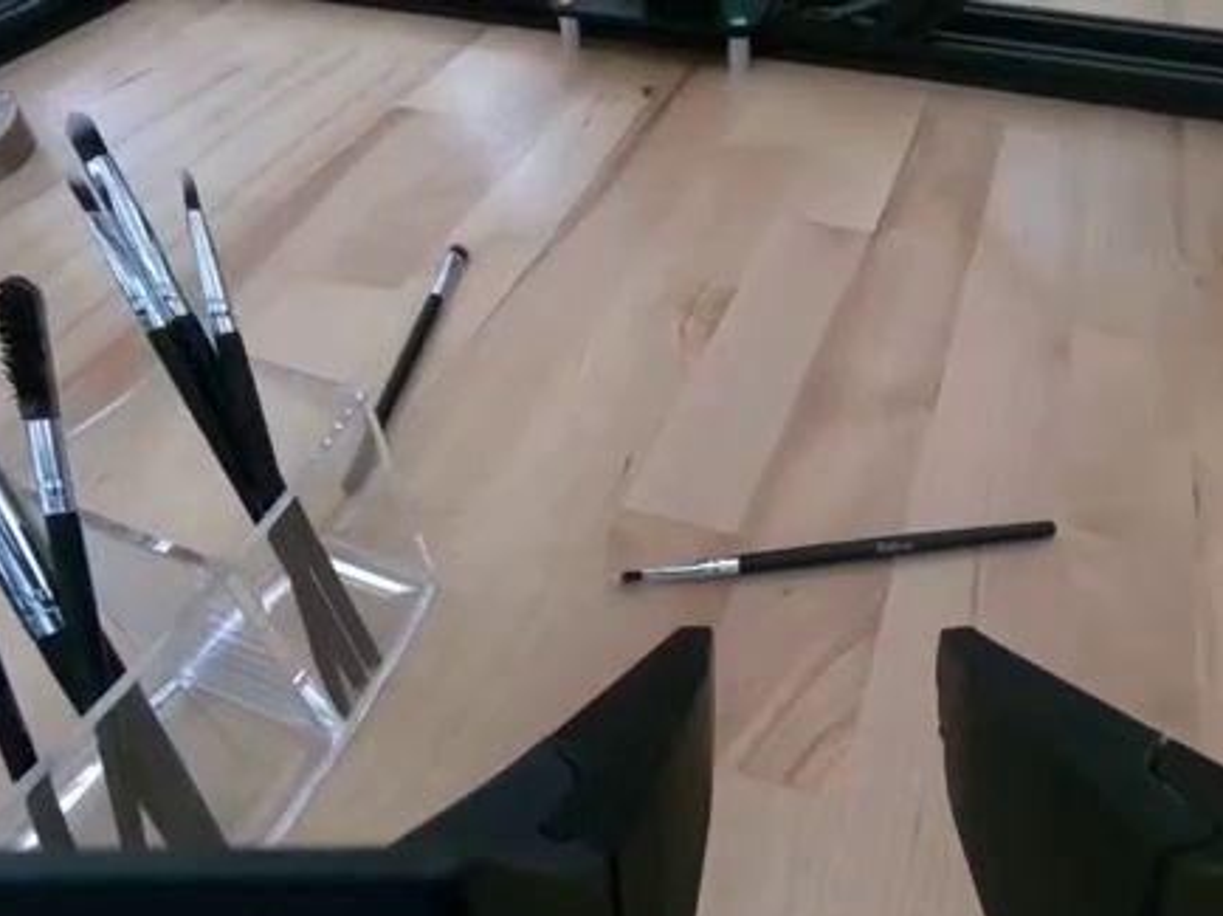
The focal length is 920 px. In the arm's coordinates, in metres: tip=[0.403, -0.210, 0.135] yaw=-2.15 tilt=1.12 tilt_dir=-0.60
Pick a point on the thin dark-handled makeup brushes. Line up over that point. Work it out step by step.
Thin dark-handled makeup brushes: at (49, 536)
Going straight down, the gripper lands: below the picture
Gap right in the picture ≈ -0.158 m
Gap up in the picture ≈ 0.070 m
Picture right, in the arm's axes = (cos(yaw), sin(yaw)) = (cos(-2.15), sin(-2.15)) = (-0.547, -0.837)
Picture up, in the arm's axes = (-sin(yaw), cos(yaw)) = (0.837, -0.547)
Move = gap right × picture right + gap up × picture up = -0.158 × (-0.547, -0.837) + 0.070 × (0.837, -0.547) = (0.145, 0.094) m
New position = tip + move = (0.403, -0.210) + (0.145, 0.094) = (0.548, -0.116) m
Distance to move = √(0.145² + 0.094²) = 0.173 m
Lined up before the move (within 0.02 m)? 0.173 ≥ 0.02, so no
